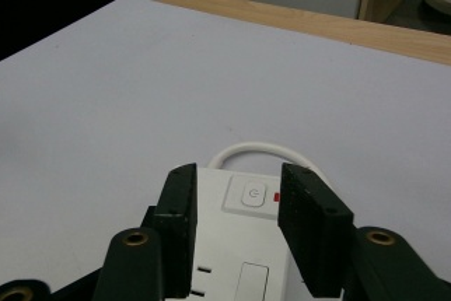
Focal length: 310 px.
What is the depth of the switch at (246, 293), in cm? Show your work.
Real size ≈ 1.4 cm
Edges: (236, 292), (264, 296)
Size in the image = √((264 − 236)² + (296 − 292)²) = 28 px
Distance = focal length × real size / size in the image = 310 × 1.4 / 28 = 15.5 cm
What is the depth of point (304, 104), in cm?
27.4
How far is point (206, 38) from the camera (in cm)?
38.6
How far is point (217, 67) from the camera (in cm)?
33.6
